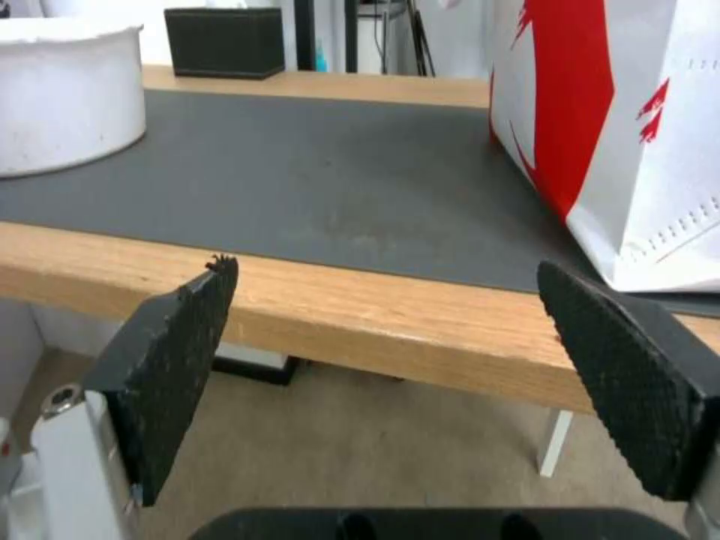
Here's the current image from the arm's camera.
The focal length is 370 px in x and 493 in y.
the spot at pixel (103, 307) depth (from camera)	0.267 metres
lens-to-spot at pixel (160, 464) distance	0.079 metres
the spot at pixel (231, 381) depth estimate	1.249 metres
